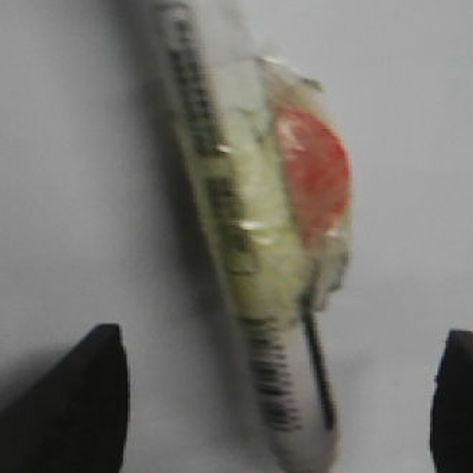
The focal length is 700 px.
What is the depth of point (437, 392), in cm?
10.6
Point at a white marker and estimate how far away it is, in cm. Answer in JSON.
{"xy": [211, 72], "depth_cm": 10.8}
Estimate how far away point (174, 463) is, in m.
0.15
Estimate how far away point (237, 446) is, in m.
0.16
